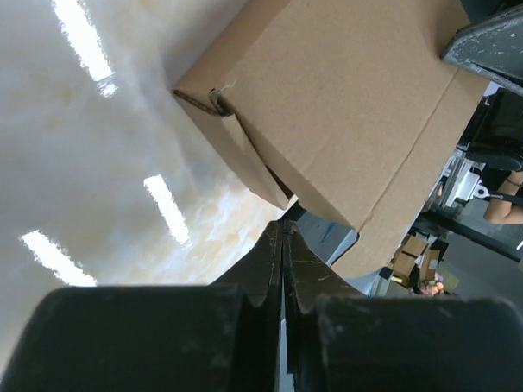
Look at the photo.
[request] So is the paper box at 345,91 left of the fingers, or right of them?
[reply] right
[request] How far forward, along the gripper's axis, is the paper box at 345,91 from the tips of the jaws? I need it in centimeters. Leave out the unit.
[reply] 2.9
